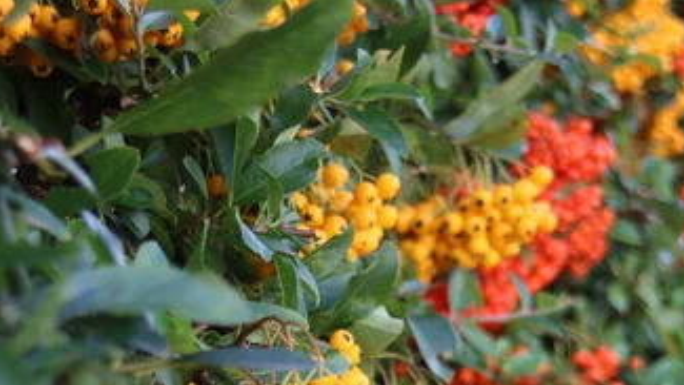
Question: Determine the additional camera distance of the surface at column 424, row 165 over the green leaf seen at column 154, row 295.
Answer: 212 millimetres.

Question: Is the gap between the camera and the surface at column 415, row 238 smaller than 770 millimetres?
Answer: Yes.

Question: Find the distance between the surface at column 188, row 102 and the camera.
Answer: 299 millimetres.

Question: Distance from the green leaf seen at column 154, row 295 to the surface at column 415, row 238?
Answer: 215 millimetres.

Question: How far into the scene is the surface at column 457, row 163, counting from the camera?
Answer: 461 millimetres.

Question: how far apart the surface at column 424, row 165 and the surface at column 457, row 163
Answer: 10 millimetres.

